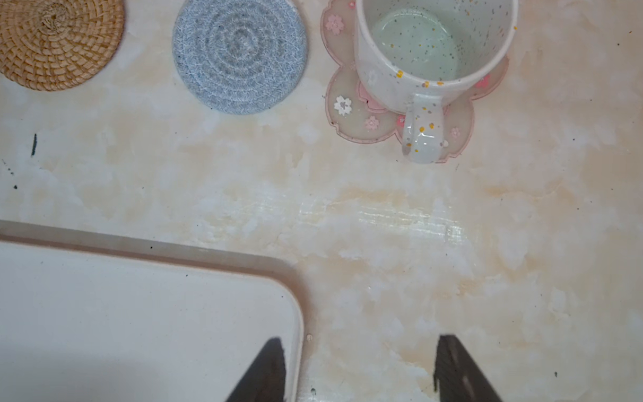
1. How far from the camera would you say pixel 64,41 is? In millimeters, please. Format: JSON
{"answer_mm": 288}
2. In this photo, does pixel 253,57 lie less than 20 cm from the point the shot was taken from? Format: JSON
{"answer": false}
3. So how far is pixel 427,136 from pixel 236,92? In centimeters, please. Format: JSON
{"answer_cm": 16}
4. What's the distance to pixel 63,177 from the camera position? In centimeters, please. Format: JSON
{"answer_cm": 29}
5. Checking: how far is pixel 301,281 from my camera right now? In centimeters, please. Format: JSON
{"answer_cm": 28}
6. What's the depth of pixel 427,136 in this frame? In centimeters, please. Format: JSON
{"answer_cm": 19}
